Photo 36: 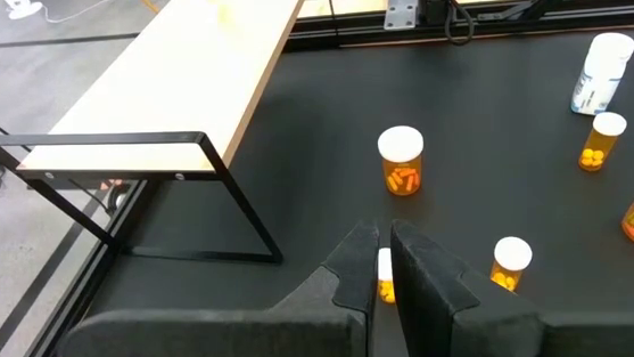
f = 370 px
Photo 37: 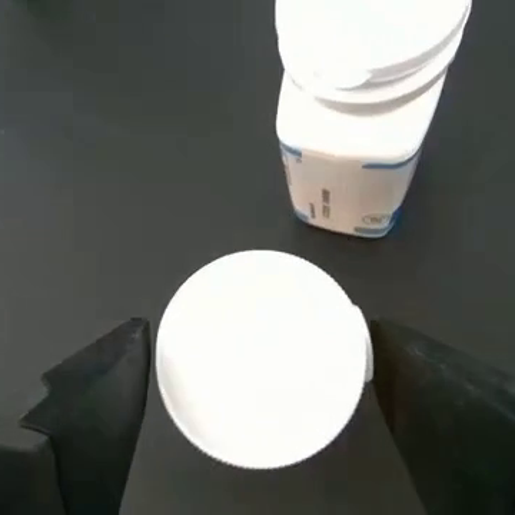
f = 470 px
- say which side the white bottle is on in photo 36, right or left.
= right
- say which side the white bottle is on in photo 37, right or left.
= right
